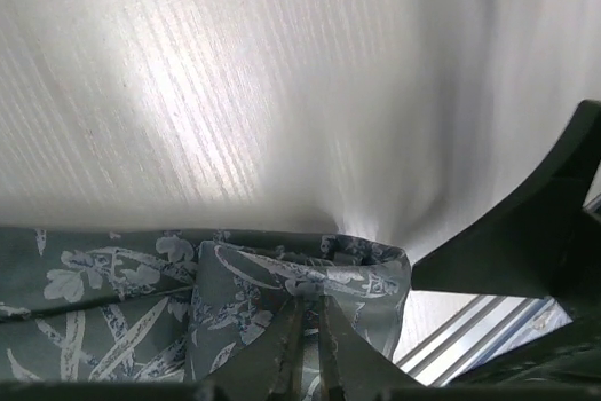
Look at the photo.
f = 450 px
Operator: how far from the grey floral fabric necktie at 44,304 are the gripper tips right now
I need it in mm. Reply in plain English.
Robot: Straight-line range from the fingertips to the grey floral fabric necktie at 44,304: 78 mm.
